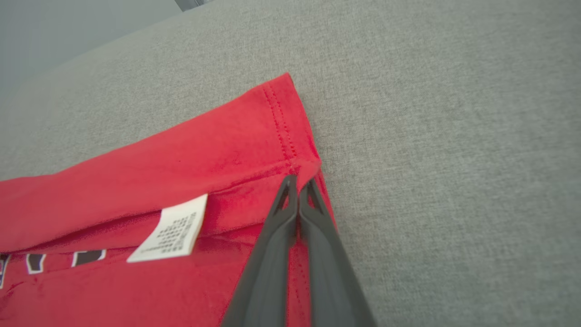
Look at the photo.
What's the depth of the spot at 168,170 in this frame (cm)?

Roughly 13.2 cm.

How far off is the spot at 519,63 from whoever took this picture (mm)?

Roughly 129 mm.

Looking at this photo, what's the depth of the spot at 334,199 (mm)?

Roughly 118 mm.

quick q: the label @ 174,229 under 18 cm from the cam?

Yes.

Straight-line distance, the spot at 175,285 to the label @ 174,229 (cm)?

Roughly 3.6 cm.

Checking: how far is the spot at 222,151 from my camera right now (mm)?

Roughly 127 mm.

